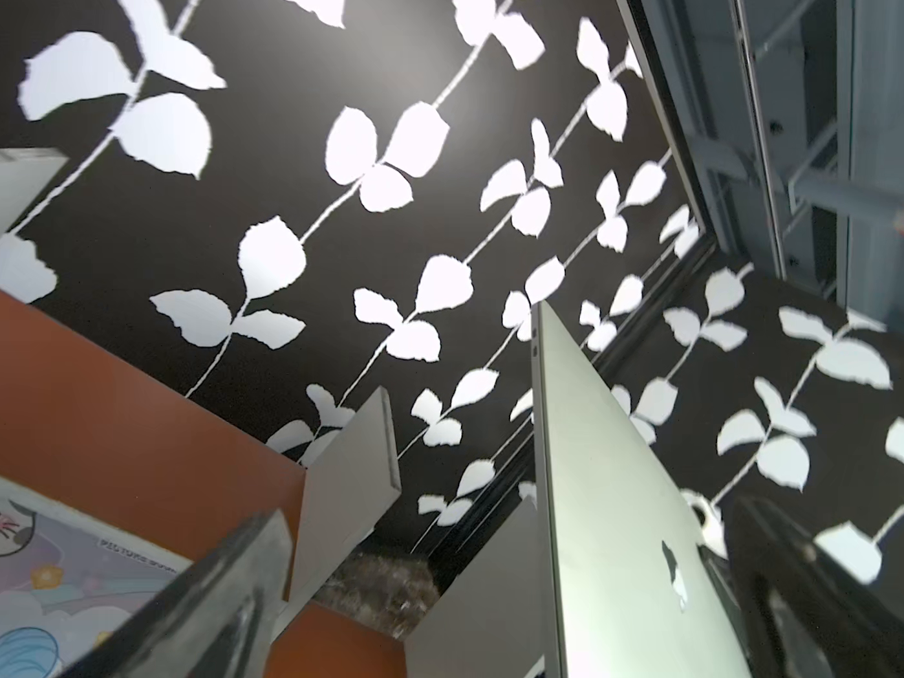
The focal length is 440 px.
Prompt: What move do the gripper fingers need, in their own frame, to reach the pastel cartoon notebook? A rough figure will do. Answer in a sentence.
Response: 348 mm to the left, 236 mm down and 122 mm forward to get there.

